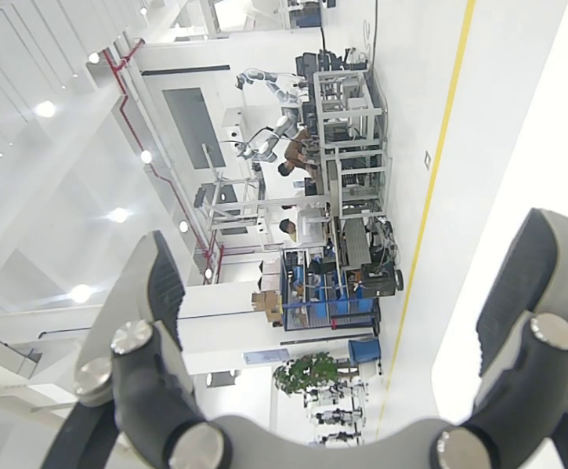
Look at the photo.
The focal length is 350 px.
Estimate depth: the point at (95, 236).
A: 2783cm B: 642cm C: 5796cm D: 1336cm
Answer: B
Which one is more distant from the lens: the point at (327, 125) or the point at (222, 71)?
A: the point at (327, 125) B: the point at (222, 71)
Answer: B
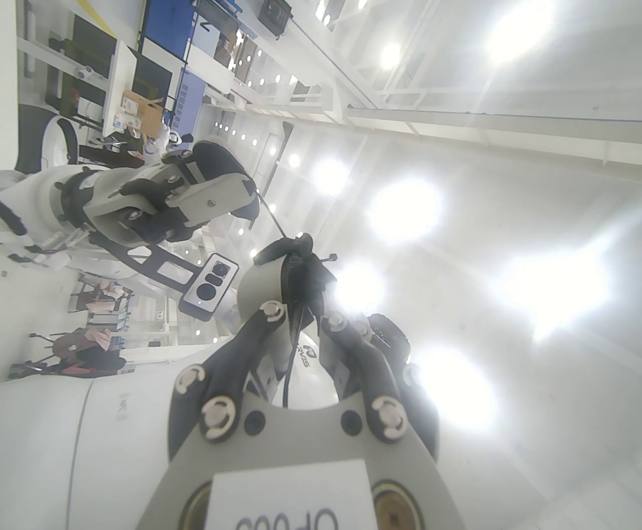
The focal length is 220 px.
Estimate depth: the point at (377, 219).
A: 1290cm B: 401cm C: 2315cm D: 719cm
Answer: B
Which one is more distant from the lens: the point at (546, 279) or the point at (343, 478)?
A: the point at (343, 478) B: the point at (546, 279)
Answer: B
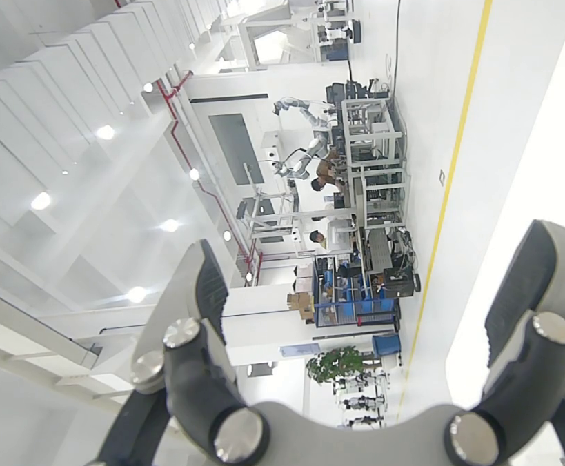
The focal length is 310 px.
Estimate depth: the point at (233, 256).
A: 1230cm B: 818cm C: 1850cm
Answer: B
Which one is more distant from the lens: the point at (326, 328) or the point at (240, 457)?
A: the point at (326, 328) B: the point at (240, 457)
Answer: A
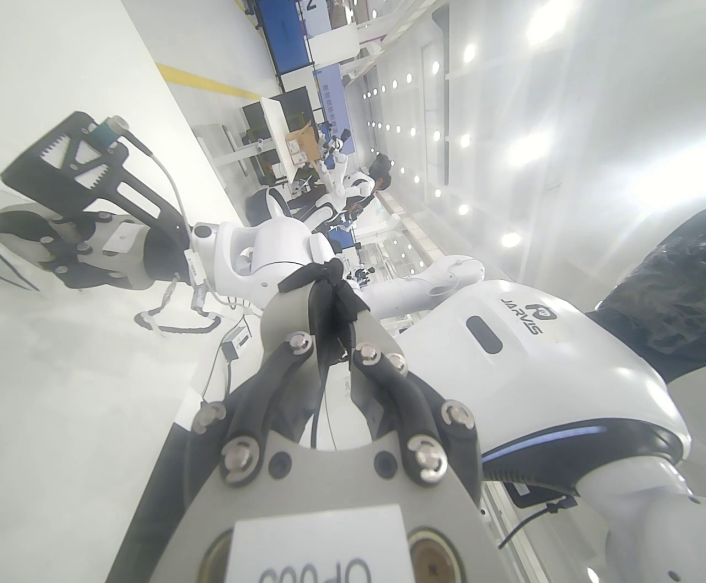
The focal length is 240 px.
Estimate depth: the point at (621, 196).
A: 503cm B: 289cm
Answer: B
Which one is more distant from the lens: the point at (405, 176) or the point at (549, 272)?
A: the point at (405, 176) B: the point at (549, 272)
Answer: A
